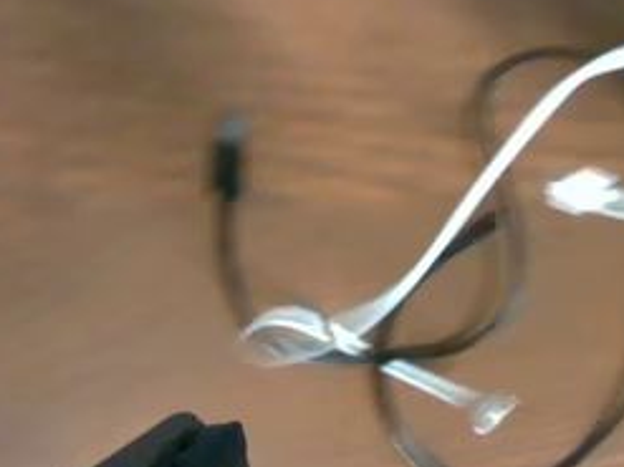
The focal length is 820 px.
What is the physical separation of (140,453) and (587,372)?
0.402 metres

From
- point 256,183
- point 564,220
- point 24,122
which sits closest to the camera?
point 24,122

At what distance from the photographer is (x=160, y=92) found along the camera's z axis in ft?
1.342

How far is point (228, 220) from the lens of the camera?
1.326 ft

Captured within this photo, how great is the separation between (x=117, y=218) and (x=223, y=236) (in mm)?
46

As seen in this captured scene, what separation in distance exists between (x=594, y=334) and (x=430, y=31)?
0.200 m

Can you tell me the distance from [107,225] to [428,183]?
6.35 inches

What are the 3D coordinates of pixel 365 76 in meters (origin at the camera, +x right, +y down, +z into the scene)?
(0.029, -0.085, 0.447)

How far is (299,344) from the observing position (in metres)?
0.400

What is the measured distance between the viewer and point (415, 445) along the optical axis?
0.406m

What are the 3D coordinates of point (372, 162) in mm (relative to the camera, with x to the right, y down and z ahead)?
(33, -37, 437)

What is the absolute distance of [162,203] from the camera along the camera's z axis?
0.397 metres

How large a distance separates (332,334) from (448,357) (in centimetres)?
6.3

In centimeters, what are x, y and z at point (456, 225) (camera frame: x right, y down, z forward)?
(7.9, -0.4, 44.4)

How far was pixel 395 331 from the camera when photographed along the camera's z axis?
41.7 cm

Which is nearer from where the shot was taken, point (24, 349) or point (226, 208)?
point (24, 349)

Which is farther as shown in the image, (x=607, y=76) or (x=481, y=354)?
(x=607, y=76)

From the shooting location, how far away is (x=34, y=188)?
381 mm

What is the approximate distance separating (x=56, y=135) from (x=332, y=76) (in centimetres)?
13.6

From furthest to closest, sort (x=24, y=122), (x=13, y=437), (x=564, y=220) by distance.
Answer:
1. (x=564, y=220)
2. (x=24, y=122)
3. (x=13, y=437)

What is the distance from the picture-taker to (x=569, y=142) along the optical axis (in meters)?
0.484

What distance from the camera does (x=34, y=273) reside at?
37.3 cm
